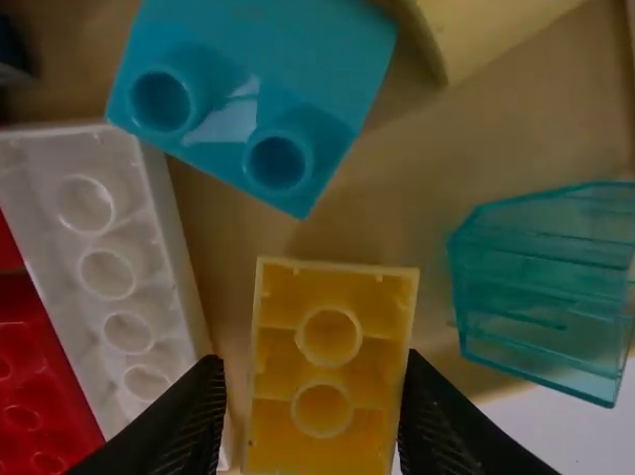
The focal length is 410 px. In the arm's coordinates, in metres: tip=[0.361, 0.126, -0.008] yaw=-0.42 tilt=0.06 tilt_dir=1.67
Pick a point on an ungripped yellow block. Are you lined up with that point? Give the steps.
Ungripped yellow block: pixel (324, 375)
Where the gripper would land: (310, 375)
Error right in the picture ≈ 0.004 m
Error up in the picture ≈ 0.011 m
Picture right, in the arm's axes = (cos(yaw), sin(yaw)) = (cos(-0.42), sin(-0.42)) = (0.913, -0.408)
Picture up, in the arm's axes = (-sin(yaw), cos(yaw)) = (0.408, 0.913)
Move = error right × picture right + error up × picture up = 0.004 × (0.913, -0.408) + 0.011 × (0.408, 0.913) = (0.008, 0.008) m
Goal = tip + move = (0.361, 0.126) + (0.008, 0.008) = (0.369, 0.134) m
Distance to move = √(0.008² + 0.008²) = 0.011 m
Lined up (within 0.02 m)? 0.011 < 0.02, so yes
